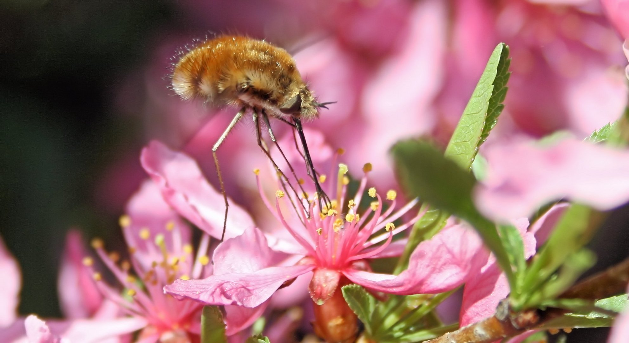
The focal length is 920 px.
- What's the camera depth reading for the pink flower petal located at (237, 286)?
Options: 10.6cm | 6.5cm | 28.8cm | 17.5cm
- 6.5cm
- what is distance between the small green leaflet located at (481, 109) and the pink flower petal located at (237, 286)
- 2.1cm
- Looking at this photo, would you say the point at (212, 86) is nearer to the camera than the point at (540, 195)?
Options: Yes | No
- No
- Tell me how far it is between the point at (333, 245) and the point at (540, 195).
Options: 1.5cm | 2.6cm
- 2.6cm
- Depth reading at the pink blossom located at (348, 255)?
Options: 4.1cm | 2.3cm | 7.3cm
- 7.3cm
